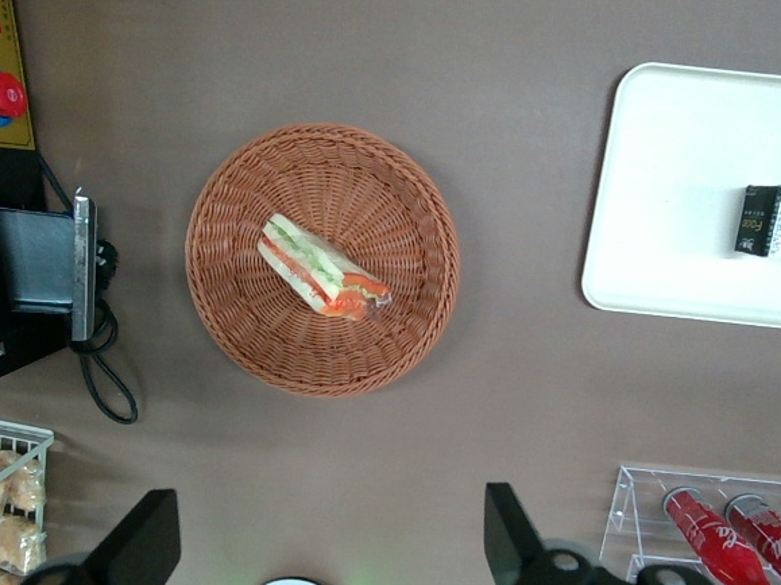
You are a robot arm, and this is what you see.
Does hugging the right side of the frame give less or more clearance from the small black packet located at (765, 220) than hugging the left side? Less.
From the camera's view, can you rule out the small black packet located at (765, 220) being to the left of the sandwich? Yes.
With pixel x increasing to the right, is the cream tray located at (683, 190)'s x-coordinate minus the image centre's x positive or negative? Positive.
